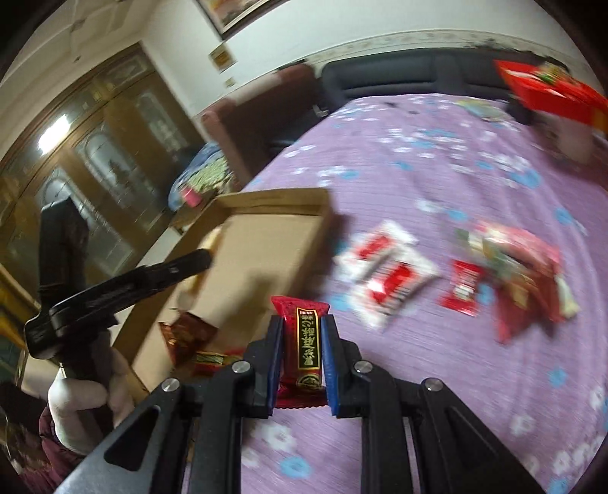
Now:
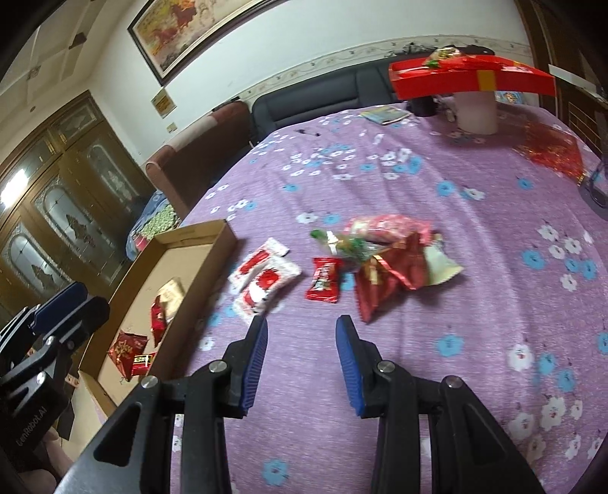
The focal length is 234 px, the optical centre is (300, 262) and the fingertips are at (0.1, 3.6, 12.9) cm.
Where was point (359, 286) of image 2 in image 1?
[499, 303]
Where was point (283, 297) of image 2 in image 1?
[415, 298]
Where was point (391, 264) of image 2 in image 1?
[540, 290]
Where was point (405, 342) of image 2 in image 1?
[528, 369]
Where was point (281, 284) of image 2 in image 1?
[419, 283]
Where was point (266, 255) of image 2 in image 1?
[388, 241]
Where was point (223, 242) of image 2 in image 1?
[328, 214]
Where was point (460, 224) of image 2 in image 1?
[573, 257]
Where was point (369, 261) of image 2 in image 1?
[514, 279]
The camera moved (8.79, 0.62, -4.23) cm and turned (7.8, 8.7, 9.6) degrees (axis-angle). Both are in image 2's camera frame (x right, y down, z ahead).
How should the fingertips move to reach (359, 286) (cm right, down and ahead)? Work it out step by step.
Match in image 1: (499, 303)
Lens distortion: too large to triangulate
Depth by eye ≈ 18.9 cm
Right of the camera = (x − centre x) × depth / focal length = (359 − 300) × 18.9 / 234 = 4.8 cm
Down from the camera = (y − centre y) × depth / focal length = (286 − 262) × 18.9 / 234 = 1.9 cm
Offset = (right, down, depth) − fingertips = (4.8, 1.9, 18.9) − (0.1, 3.6, 12.9) = (4.7, -1.7, 6.0) cm
Is that point where the fingertips would close? no
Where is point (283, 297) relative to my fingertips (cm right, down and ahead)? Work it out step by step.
Match in image 1: (415, 298)
Lens distortion: too large to triangulate
Depth by eye ≈ 22.7 cm
Right of the camera = (x − centre x) × depth / focal length = (283 − 300) × 22.7 / 234 = -1.6 cm
Down from the camera = (y − centre y) × depth / focal length = (297 − 262) × 22.7 / 234 = 3.4 cm
Offset = (right, down, depth) − fingertips = (-1.6, 3.4, 22.7) − (0.1, 3.6, 12.9) = (-1.7, -0.2, 9.8) cm
Is that point where the fingertips would close? no
